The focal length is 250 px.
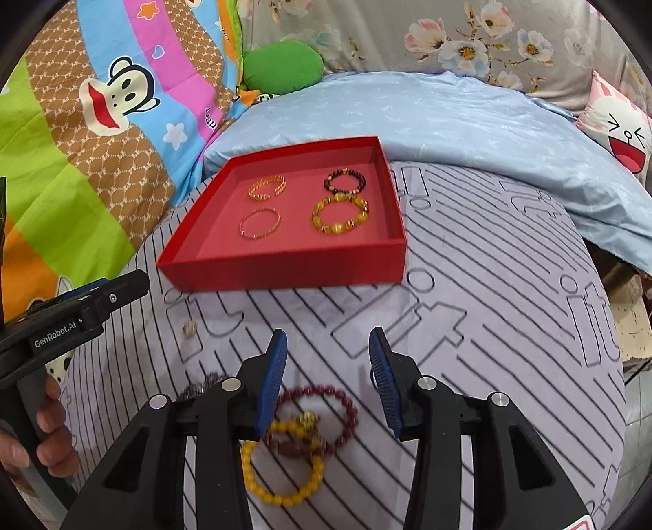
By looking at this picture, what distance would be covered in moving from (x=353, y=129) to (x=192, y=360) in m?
0.422

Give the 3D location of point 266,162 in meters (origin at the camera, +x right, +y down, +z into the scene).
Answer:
(-0.097, -0.180, 0.369)

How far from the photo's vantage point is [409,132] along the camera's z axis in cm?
36.5

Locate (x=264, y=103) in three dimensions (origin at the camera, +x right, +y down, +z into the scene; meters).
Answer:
(-0.216, -0.587, 0.704)

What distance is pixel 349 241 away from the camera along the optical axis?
0.848 ft

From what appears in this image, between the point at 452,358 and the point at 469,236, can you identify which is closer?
the point at 452,358

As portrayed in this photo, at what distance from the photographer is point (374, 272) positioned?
0.666 ft

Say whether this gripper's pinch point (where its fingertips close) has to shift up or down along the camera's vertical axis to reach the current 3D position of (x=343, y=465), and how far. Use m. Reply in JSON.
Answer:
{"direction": "down", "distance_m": 0.089}

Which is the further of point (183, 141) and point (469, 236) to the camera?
point (183, 141)

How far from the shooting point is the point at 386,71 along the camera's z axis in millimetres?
781

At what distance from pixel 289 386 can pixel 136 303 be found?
23.5 centimetres

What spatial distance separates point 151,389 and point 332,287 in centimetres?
20.5

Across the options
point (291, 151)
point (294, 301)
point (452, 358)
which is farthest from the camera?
point (291, 151)

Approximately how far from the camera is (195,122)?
16.78 inches

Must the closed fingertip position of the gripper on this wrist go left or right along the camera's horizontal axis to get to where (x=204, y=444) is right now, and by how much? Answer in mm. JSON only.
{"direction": "left", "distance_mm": 33}

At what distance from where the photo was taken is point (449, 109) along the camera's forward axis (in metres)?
0.451

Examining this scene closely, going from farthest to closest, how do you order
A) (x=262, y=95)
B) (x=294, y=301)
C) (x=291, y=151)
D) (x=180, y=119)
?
(x=262, y=95) → (x=180, y=119) → (x=291, y=151) → (x=294, y=301)

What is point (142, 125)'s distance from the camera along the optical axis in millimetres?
318

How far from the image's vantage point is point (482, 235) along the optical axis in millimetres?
235

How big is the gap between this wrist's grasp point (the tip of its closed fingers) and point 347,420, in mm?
66

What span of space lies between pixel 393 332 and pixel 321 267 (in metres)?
0.076

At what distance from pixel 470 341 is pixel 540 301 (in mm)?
92

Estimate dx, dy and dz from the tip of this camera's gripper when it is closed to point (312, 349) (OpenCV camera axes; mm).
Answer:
(-12, 22, 61)

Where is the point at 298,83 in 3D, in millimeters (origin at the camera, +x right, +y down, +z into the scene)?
(-113, -742, 772)

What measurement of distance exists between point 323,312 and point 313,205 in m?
0.157

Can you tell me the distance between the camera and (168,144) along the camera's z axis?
374mm

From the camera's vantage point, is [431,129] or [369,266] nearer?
[369,266]
